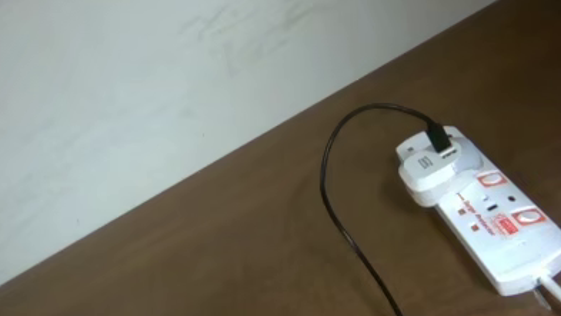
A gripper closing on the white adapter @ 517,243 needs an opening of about 7.1 centimetres.
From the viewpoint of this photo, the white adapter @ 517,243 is 37.6 centimetres away.
